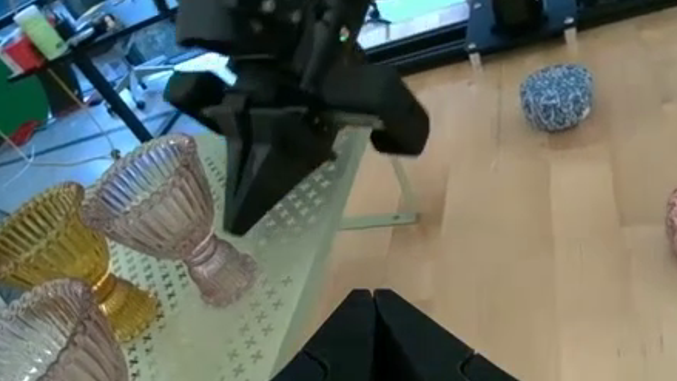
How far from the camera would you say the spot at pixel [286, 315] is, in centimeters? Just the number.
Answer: 26.8
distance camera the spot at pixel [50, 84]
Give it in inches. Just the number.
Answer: 152.2
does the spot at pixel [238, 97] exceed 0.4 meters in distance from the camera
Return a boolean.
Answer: False
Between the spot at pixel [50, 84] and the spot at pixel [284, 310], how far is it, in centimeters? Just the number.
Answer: 432.2
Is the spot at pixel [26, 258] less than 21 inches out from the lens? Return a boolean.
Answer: True
